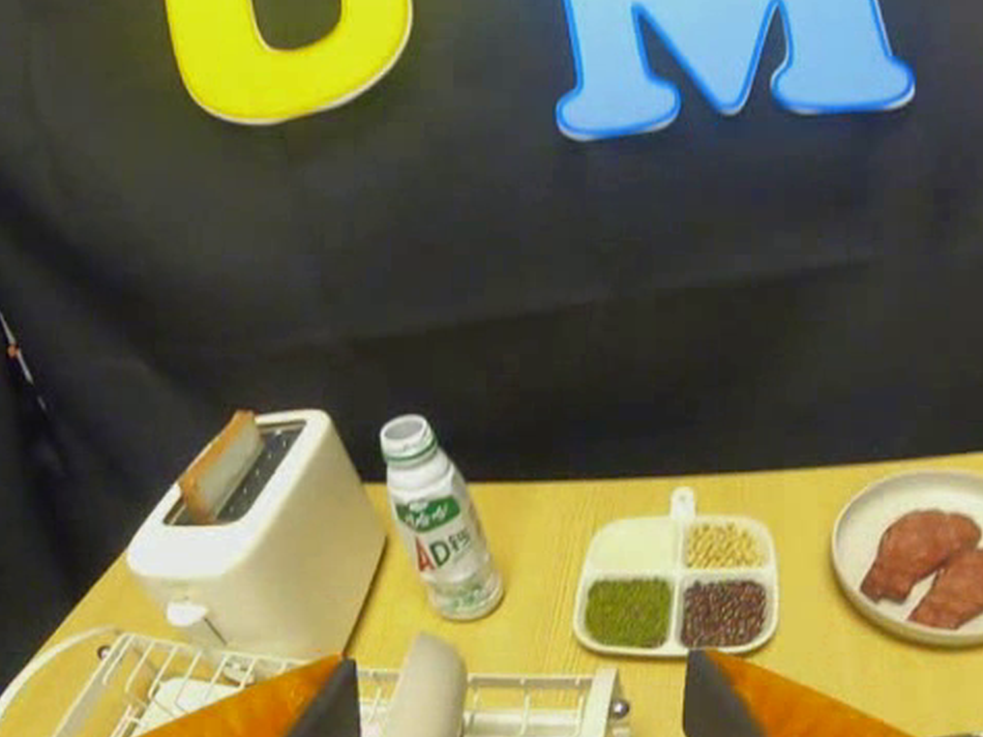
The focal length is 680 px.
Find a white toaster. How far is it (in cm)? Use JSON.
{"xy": [257, 574], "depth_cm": 41.0}
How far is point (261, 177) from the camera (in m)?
0.622
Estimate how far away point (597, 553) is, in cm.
55.8
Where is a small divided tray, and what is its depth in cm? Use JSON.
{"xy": [679, 570], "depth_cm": 51.9}
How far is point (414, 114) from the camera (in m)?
0.576
